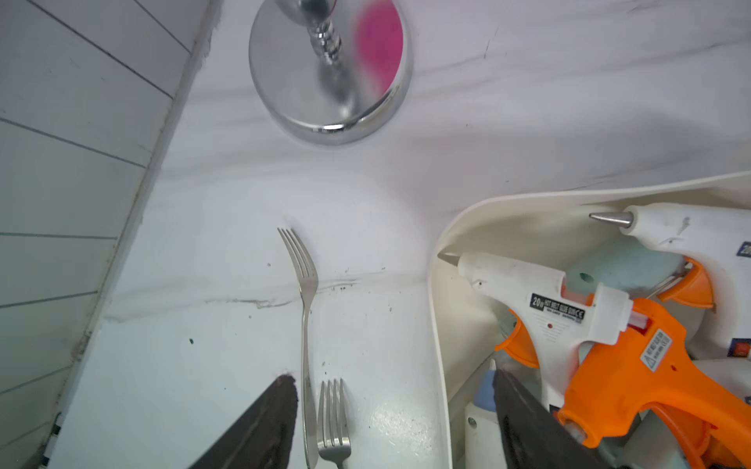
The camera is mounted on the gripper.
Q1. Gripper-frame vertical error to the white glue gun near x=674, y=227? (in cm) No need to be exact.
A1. up: 2

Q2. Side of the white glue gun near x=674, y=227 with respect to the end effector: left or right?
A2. right

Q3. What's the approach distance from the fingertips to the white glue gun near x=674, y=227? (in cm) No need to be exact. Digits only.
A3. 8

